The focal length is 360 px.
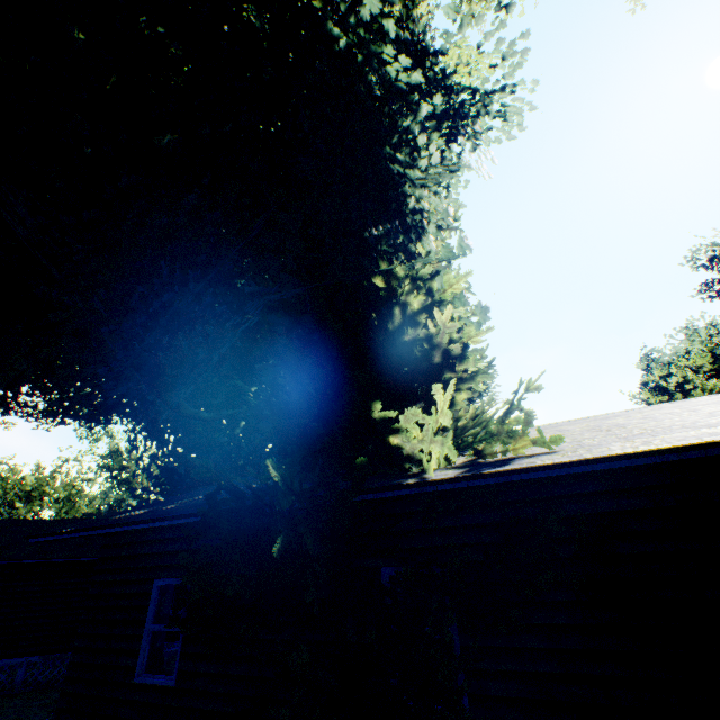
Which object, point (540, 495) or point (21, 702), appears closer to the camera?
point (540, 495)

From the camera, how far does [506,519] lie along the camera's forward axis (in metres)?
5.05

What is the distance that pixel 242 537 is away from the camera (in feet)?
16.4

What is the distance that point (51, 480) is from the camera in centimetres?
7250

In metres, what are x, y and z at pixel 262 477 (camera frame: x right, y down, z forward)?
(-1.24, 1.50, 4.59)

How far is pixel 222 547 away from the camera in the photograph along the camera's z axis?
206 inches

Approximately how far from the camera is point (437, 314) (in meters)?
6.25

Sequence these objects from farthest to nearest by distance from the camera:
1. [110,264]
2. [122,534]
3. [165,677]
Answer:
1. [122,534]
2. [165,677]
3. [110,264]

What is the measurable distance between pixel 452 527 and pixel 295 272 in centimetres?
714

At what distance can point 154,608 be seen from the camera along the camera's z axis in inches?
278

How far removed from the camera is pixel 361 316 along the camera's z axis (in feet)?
19.7

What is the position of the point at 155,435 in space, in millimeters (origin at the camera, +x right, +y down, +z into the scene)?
(-5424, 2017, 9562)

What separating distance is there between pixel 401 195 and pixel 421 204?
563 millimetres

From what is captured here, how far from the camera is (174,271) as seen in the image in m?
5.80

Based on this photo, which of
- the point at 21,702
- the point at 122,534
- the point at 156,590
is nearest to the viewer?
the point at 156,590

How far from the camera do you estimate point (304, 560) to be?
507cm

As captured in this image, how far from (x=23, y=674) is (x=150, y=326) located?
17.5 metres

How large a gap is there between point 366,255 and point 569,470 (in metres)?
5.20

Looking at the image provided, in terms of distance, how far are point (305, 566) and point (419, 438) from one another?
2.40 metres

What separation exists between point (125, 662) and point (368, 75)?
11.4 m

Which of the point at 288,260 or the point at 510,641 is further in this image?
the point at 288,260

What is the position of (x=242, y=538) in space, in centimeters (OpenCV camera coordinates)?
(-163, 248, 500)

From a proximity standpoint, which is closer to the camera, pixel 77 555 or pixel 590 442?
pixel 590 442
